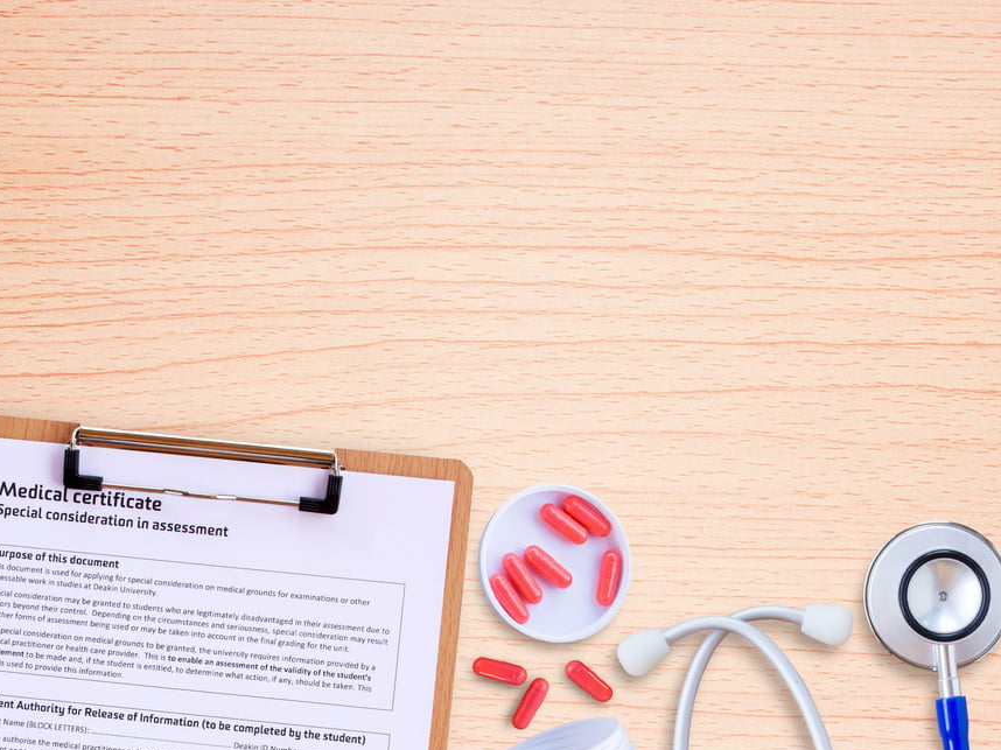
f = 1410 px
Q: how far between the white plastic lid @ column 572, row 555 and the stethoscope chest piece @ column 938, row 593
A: 11.5 cm.
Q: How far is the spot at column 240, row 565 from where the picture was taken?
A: 43.7 cm.
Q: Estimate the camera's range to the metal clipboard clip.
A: 43.8 cm.
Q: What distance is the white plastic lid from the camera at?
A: 44.6 cm.
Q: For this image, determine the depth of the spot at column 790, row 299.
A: 44.8 cm.
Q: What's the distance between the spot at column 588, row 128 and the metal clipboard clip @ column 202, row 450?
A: 15.8 cm.
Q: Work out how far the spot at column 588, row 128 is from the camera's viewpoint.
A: 44.8 cm.
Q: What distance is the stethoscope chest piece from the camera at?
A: 44.0 cm.
